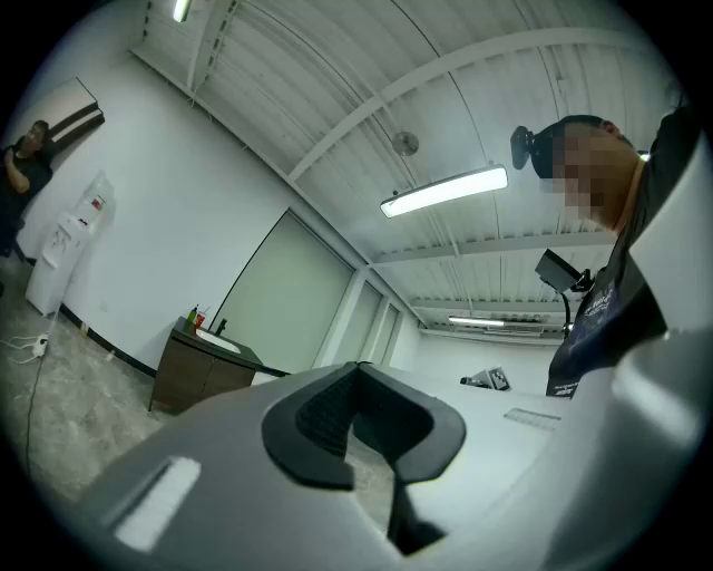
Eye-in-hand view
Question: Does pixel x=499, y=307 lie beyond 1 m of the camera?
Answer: Yes

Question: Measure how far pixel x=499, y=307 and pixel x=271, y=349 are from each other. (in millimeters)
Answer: 4103 mm

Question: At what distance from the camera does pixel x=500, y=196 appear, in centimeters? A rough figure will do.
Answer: 130 cm

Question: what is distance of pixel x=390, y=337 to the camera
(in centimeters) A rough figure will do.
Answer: 403 cm

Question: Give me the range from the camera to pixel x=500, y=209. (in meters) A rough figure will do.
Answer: 1.41 m

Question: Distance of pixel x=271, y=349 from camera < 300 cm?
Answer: Yes

